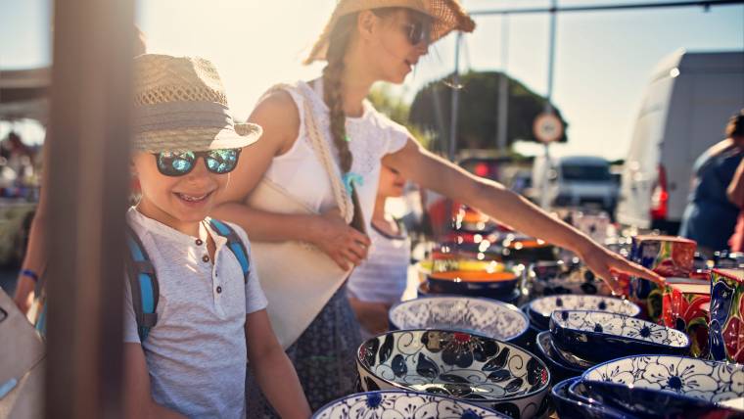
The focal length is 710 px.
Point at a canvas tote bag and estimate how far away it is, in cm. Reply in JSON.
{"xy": [299, 260], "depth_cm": 160.3}
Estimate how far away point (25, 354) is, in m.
0.892
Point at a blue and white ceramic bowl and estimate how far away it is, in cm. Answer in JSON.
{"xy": [613, 336], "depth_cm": 112.1}
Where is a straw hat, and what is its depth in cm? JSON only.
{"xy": [183, 107], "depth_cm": 119.5}
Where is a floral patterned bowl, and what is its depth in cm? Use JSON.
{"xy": [675, 377], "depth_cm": 105.4}
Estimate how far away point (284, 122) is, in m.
1.564
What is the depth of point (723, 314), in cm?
110.7
